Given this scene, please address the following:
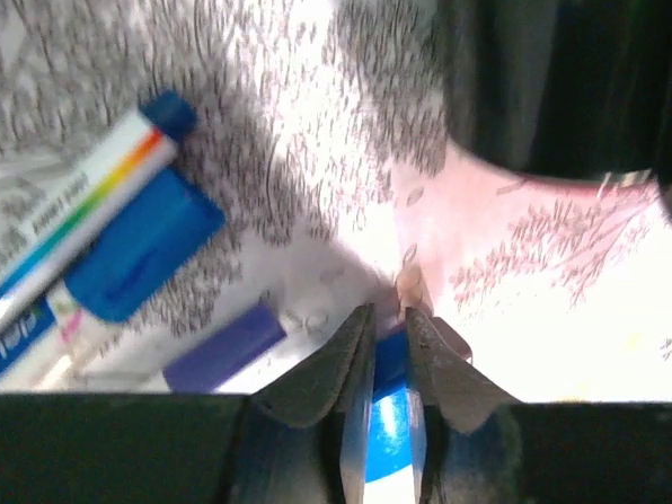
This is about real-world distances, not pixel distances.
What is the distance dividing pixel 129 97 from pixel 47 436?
8.0 centimetres

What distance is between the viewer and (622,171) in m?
0.08

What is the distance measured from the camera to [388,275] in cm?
14.8

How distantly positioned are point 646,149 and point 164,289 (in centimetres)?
10.5

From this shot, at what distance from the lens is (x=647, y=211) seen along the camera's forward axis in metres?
0.19

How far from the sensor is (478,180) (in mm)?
146

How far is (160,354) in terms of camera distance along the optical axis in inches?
5.02

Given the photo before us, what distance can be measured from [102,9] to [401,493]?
0.20m

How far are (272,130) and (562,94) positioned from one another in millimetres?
64

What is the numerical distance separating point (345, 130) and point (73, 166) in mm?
59

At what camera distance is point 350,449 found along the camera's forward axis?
82mm

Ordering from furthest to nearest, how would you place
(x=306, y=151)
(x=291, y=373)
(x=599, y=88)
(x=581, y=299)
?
(x=581, y=299) → (x=306, y=151) → (x=291, y=373) → (x=599, y=88)

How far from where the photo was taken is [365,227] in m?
0.14

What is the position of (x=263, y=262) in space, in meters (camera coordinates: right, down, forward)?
(-0.018, 0.003, 0.128)

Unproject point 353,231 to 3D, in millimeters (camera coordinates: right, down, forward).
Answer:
(5, -6, 135)

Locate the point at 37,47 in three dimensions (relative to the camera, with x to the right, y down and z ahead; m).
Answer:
(-0.051, -0.035, 0.091)

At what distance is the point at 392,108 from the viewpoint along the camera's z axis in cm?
12.3

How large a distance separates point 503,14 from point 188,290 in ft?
0.30

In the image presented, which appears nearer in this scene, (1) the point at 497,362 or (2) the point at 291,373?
(2) the point at 291,373

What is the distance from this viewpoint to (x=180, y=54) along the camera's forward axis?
100 mm

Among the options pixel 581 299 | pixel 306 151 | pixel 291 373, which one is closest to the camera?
pixel 291 373

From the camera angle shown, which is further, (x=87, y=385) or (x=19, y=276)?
(x=87, y=385)

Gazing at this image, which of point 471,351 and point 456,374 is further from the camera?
point 471,351
